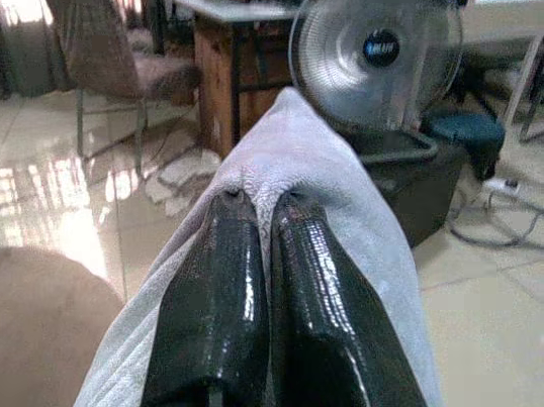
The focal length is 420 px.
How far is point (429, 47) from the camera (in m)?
1.064
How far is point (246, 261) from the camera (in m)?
0.069
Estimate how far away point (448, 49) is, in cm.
106.0
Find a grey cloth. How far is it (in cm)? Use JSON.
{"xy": [292, 151], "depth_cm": 11.6}
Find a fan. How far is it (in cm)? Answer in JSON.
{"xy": [375, 43], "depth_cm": 101.6}
